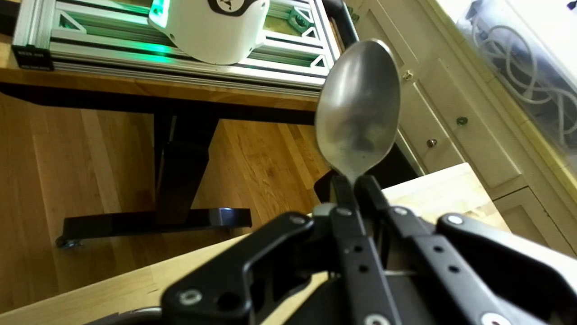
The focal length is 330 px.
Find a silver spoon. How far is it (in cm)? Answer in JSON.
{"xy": [359, 99], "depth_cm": 16.5}
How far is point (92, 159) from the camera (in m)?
1.316
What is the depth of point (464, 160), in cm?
109.5
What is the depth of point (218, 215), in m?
1.273
